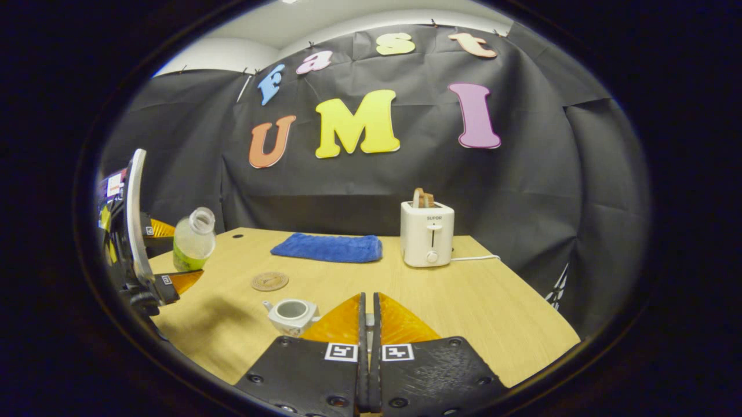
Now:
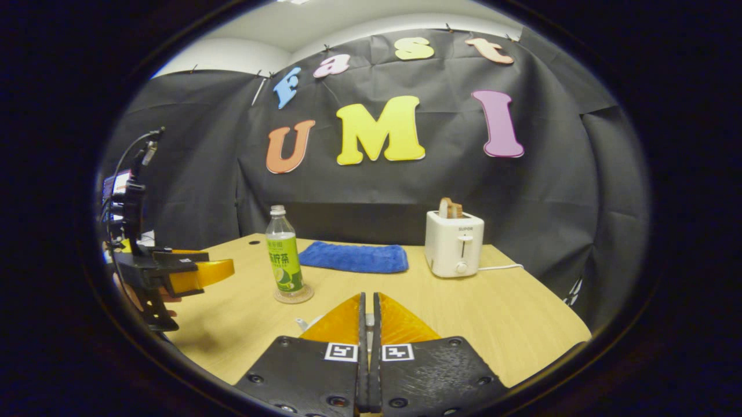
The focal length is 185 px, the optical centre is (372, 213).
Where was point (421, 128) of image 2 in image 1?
[396, 121]
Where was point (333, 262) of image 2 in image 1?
[310, 252]
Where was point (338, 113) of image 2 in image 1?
[318, 108]
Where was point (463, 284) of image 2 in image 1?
[435, 274]
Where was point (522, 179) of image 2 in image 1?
[499, 171]
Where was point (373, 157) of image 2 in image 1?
[350, 150]
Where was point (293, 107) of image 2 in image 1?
[276, 103]
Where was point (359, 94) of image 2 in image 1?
[338, 89]
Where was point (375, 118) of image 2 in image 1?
[353, 112]
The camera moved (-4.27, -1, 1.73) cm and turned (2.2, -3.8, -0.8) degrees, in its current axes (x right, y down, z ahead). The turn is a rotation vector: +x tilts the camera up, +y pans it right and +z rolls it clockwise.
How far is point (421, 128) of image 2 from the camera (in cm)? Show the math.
In image 1: (396, 121)
Lens distortion: too large to triangulate
Depth ≈ 59.8 cm
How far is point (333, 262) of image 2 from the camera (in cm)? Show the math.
In image 1: (310, 252)
Lens distortion: too large to triangulate
Depth ≈ 52.2 cm
